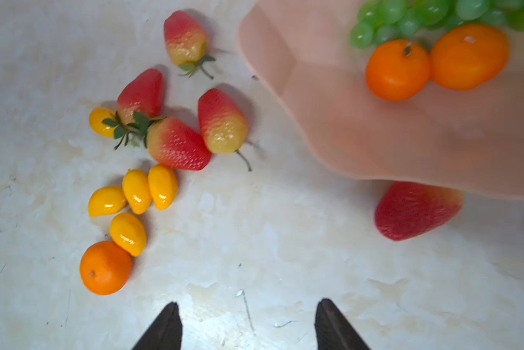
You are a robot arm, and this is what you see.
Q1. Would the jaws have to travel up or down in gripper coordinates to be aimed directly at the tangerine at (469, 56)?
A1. up

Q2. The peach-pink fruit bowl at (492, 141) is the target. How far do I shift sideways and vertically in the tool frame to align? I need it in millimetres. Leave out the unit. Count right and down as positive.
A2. [154, -30]

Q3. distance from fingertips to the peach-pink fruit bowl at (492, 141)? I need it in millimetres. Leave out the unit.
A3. 183

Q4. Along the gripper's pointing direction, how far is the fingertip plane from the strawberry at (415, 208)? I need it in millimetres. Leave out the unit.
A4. 86

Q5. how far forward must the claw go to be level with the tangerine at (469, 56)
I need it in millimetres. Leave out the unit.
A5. 124

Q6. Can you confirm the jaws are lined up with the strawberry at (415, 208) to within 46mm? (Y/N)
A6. N

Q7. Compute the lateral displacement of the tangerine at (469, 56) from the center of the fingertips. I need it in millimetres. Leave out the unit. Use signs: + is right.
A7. 145

